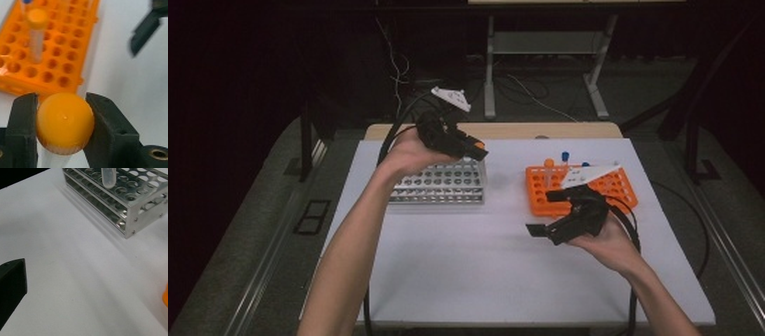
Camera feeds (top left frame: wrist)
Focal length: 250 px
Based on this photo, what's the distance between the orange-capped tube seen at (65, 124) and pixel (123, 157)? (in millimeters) 21 millimeters
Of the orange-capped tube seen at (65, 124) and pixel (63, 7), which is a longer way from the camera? Pixel (63, 7)
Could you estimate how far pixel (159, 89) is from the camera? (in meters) 0.411 meters
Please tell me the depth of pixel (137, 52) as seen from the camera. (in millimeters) 256 millimeters
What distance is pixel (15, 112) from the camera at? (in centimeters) 8.8 centimeters
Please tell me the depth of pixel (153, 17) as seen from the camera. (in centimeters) 24.2 centimeters
